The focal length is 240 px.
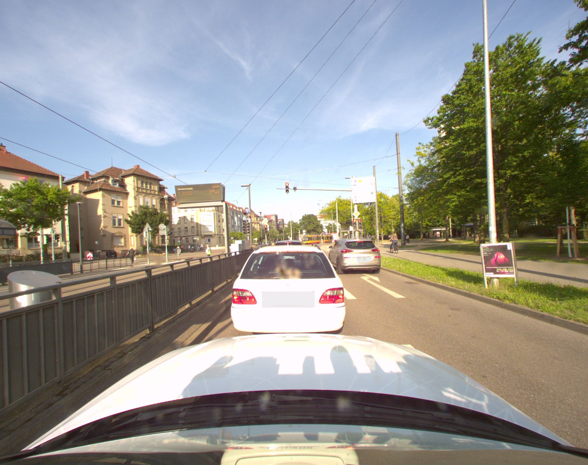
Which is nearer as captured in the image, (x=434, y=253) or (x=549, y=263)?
(x=549, y=263)

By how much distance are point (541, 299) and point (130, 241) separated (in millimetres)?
55948

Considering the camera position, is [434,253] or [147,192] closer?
[434,253]

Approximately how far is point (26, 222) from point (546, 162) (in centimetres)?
4729

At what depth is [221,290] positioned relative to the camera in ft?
22.1

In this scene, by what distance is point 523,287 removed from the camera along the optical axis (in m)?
6.11

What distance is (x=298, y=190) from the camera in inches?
766

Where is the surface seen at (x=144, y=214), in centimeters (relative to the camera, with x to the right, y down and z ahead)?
(-2522, -296, 4068)

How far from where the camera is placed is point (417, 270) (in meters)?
10.3

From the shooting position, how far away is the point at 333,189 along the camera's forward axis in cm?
1946

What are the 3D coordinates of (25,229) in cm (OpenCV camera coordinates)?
(-3674, -38, 3252)

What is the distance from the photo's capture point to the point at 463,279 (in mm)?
7881

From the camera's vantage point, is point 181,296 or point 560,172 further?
point 560,172

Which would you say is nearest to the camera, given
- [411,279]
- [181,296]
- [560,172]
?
[181,296]

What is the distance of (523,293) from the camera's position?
225 inches

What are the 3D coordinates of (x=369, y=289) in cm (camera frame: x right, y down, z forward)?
(235, 177, 768)

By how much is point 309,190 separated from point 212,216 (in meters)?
61.6

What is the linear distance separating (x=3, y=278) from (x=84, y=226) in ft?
138

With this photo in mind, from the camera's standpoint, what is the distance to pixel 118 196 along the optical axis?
1810 inches

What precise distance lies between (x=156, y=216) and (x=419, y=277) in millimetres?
42529

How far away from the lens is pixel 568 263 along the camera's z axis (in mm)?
9446

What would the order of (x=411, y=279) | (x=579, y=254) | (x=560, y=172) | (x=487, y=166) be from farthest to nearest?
1. (x=579, y=254)
2. (x=560, y=172)
3. (x=411, y=279)
4. (x=487, y=166)

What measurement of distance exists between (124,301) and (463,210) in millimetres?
19275
